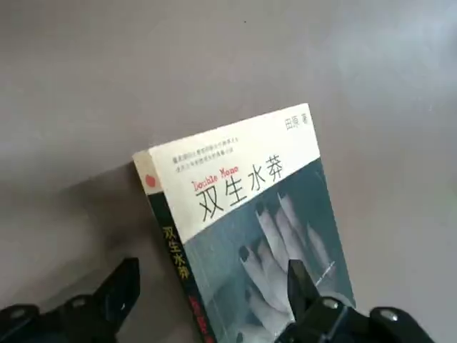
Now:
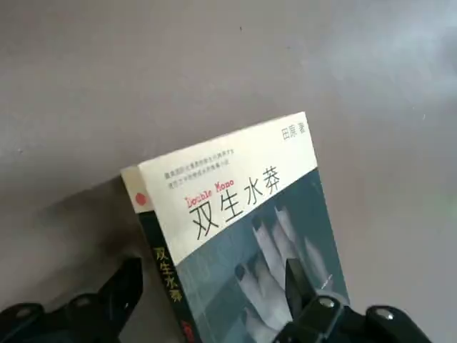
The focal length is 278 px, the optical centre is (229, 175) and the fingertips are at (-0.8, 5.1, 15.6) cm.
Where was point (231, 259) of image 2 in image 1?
[235, 241]
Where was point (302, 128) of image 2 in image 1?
[305, 119]
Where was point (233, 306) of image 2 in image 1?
[237, 285]
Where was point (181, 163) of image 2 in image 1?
[188, 149]
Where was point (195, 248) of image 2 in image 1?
[201, 228]
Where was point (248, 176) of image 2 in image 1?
[252, 163]
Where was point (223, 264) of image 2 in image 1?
[228, 245]
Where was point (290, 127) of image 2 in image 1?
[293, 118]
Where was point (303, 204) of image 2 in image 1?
[306, 192]
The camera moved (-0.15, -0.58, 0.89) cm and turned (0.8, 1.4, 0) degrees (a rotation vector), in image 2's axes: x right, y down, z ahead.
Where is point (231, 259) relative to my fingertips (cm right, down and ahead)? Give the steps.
Same point in image 1: (235, 241)
Lens distortion: small
Corrected for the turn = (235, 241) rotated by (-0.8, -1.4, 0) degrees = (228, 245)
Shift in y = 245 - 259 = -14 px
Pixels from centre = 245 - 175 = 70 px
Depth = (focal length × move down - pixels from centre × move ahead) / shift = (278 × (-0.58) - 70 × 0.89) / (-14) = (-161.24 - 62.3) / (-14) = -223.54 / (-14) = 16.0 cm
Right of the camera = (x - centre x) × depth / focal length = (231 - 229) × 16.0 / 278 = 0.1 cm
Down from the camera = (y - centre y) × depth / focal length = (259 - 175) × 16.0 / 278 = 4.8 cm
Offset = (right, down, depth) - fingertips = (0.1, 4.8, 16.0) - (-0.8, 5.1, 15.6) = (0.9, -0.3, 0.4) cm
Between the fingers? yes
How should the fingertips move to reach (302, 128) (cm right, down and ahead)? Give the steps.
Same point in image 1: (305, 119)
Lens distortion: small
Corrected for the turn = (305, 119) rotated by (-0.8, -1.4, 0) degrees = (298, 123)
Shift in y = 123 - 128 = -5 px, too small to triangulate
Estimated depth ≈ 22.9 cm
Right of the camera = (x - centre x) × depth / focal length = (302 - 229) × 22.9 / 278 = 6.0 cm
Down from the camera = (y - centre y) × depth / focal length = (128 - 175) × 22.9 / 278 = -3.9 cm
Offset = (right, down, depth) - fingertips = (6.0, -3.9, 22.9) - (-0.8, 5.1, 15.6) = (6.8, -9.0, 7.3) cm
Between the fingers? no
